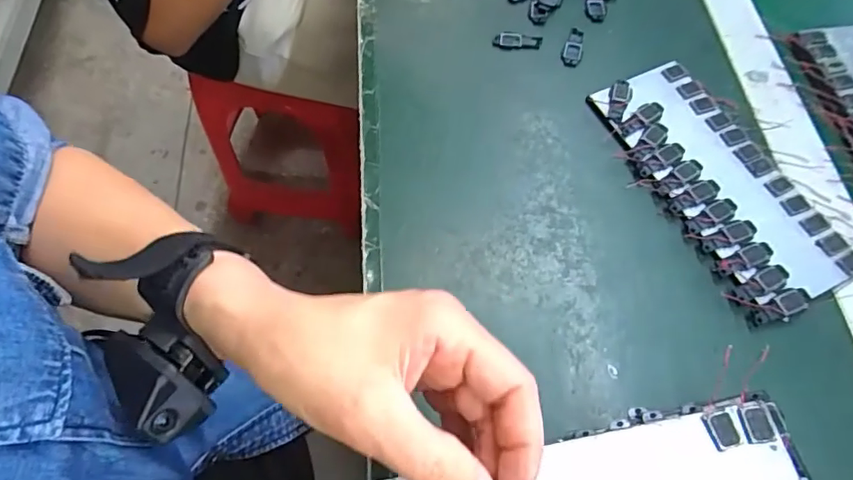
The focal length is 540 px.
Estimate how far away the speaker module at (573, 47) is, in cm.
44.5
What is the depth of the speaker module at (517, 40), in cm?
44.9
